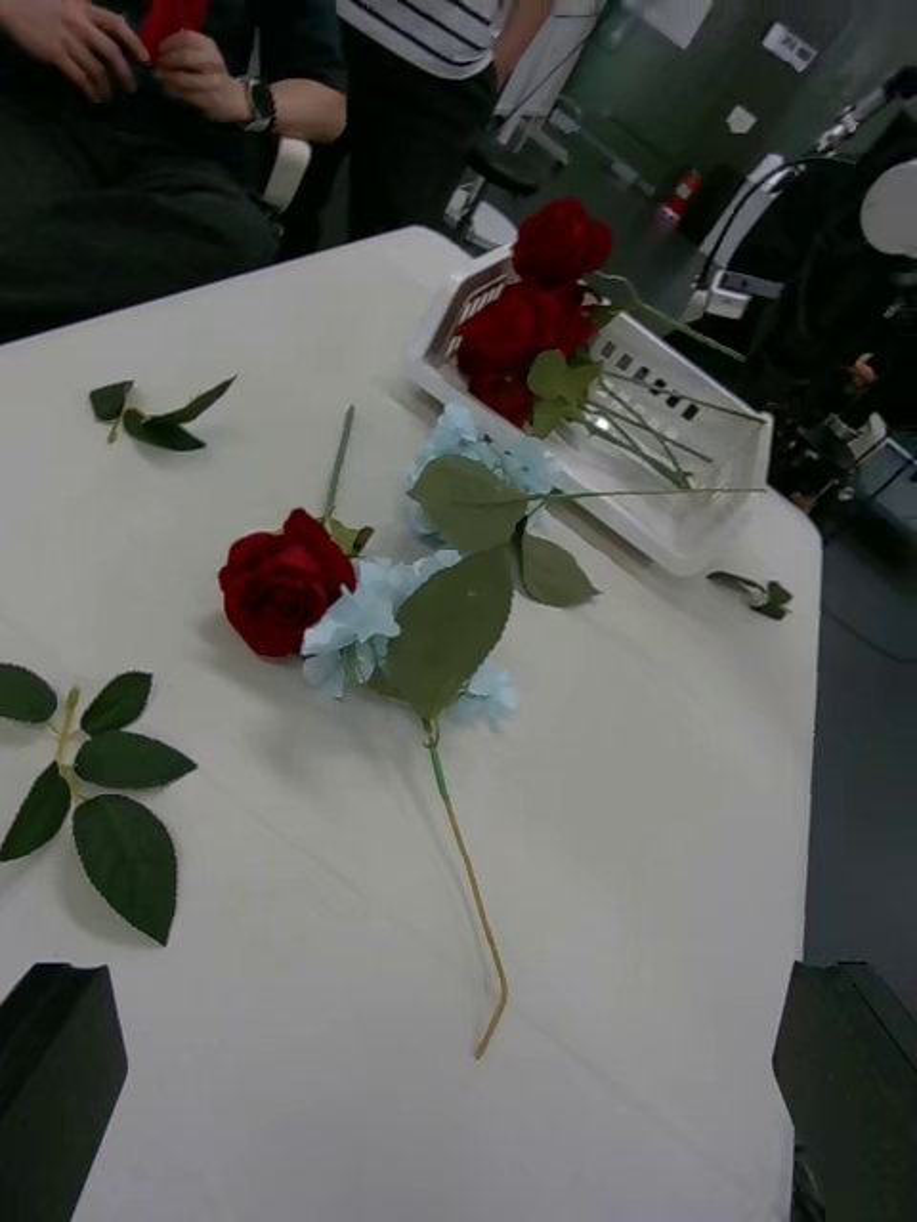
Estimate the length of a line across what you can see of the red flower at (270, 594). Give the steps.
Physical size ≈ 8.0 cm
Endpoints: (231, 625), (335, 545)
Size in the image = √((335 - 231)² + (625 - 545)²) = 131 px
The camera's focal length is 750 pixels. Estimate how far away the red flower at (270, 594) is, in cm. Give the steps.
Distance from the camera = focal length × physical size / size in the image = 750 × 8.0 / 131 = 45.8 cm
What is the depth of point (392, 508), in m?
0.633
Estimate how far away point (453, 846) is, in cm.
45.6
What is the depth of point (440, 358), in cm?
77.1
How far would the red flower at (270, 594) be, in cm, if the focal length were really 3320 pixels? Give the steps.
Distance from the camera = focal length × physical size / size in the image = 3320 × 8.0 / 131 = 202.7 cm
